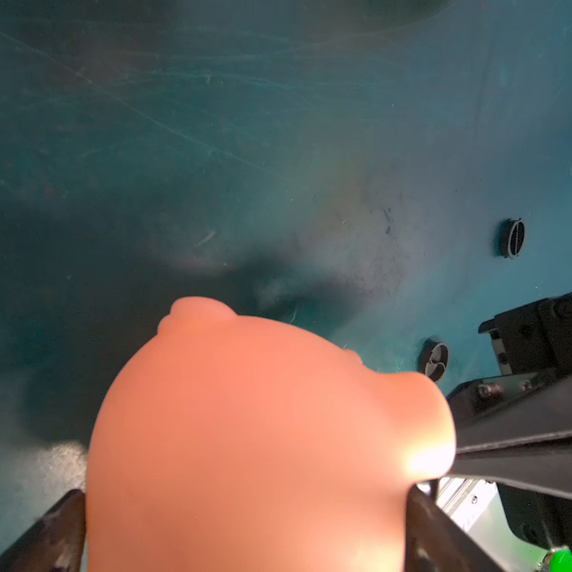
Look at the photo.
Question: how much do we shift the wrist sideways to center the fingers on the peach piggy bank
Answer: right 0.005 m

Question: My camera shows the peach piggy bank; should I move up or down in this frame to point straight at it?
A) up
B) down
Answer: A

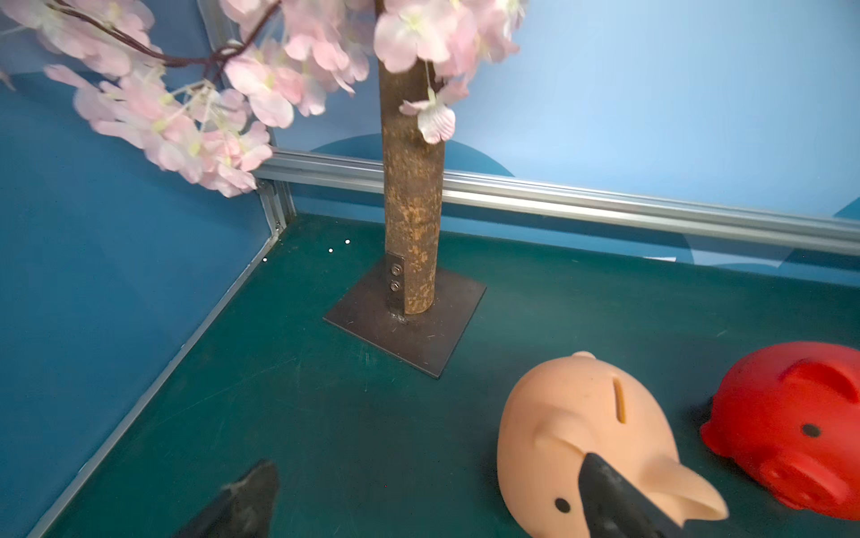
Question: how much do we shift the wrist sideways to center the fingers on the peach piggy bank
A) right 0.080 m
B) left 0.080 m
Answer: A

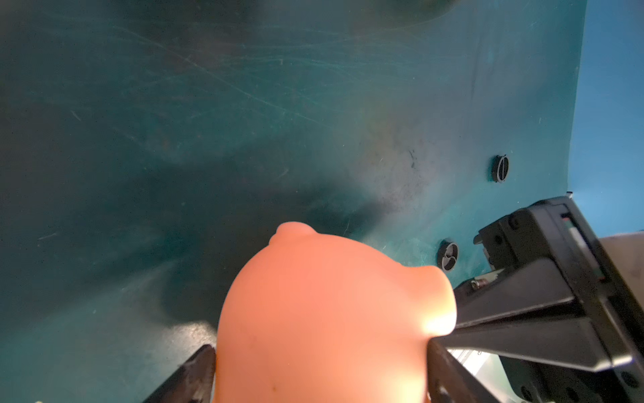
Question: how much do we shift the wrist sideways to center the fingers on the peach piggy bank
Answer: right 0.005 m

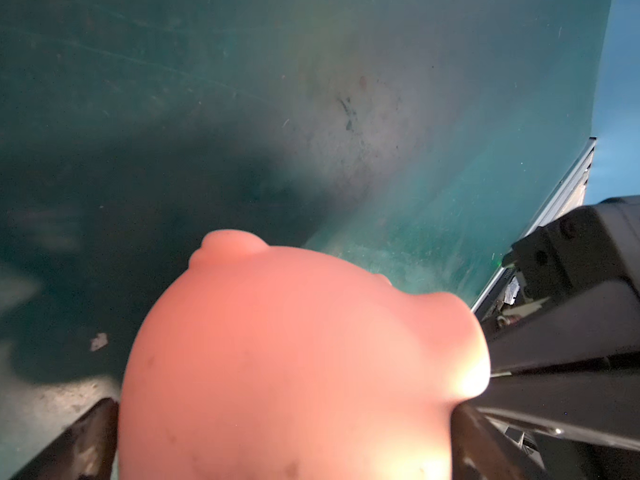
Question: how much do we shift the wrist sideways to center the fingers on the peach piggy bank
Answer: right 0.005 m

